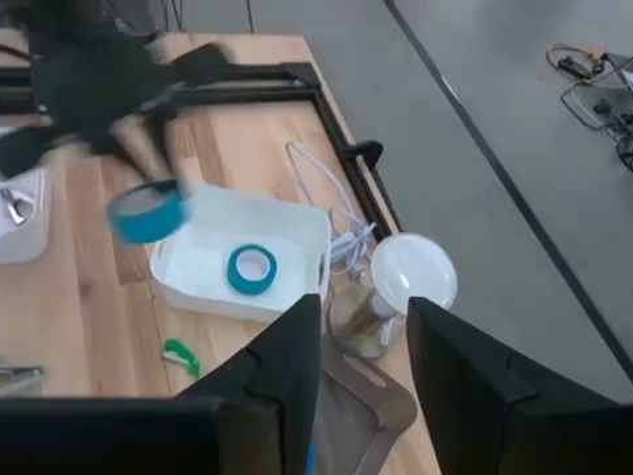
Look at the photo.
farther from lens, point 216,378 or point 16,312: point 16,312
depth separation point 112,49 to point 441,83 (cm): 231.2
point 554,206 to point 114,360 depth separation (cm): 177.2
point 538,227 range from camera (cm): 212.4
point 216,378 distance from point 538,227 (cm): 235.3
